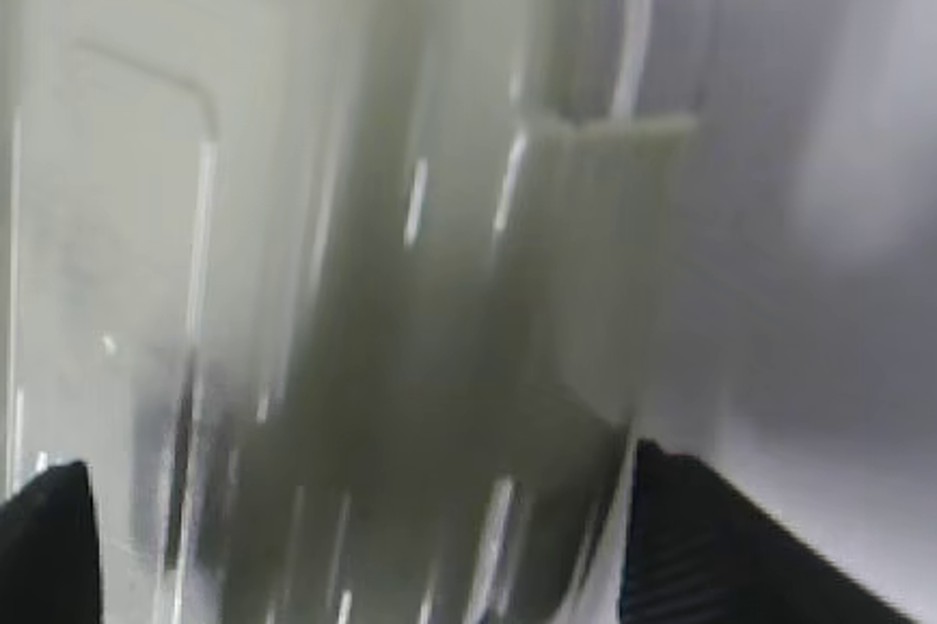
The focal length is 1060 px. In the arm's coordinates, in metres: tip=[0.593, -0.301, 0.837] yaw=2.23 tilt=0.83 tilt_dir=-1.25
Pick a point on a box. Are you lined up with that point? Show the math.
Box: at (262, 305)
Going straight down, the gripper lands at: (363, 530)
Error right in the picture ≈ -0.001 m
Error up in the picture ≈ 0.028 m
Picture right, in the arm's axes = (cos(yaw), sin(yaw)) = (cos(2.23), sin(2.23)) = (-0.612, 0.790)
Picture up, in the arm's axes = (-sin(yaw), cos(yaw)) = (-0.790, -0.612)
Move = error right × picture right + error up × picture up = -0.001 × (-0.612, 0.790) + 0.028 × (-0.790, -0.612) = (-0.022, -0.018) m
Target = tip + move = (0.593, -0.301) + (-0.022, -0.018) = (0.571, -0.319) m
Length of the move = √((-0.022)² + (-0.018)²) = 0.028 m
Lined up (within 0.02 m)? 0.028 ≥ 0.02, so no
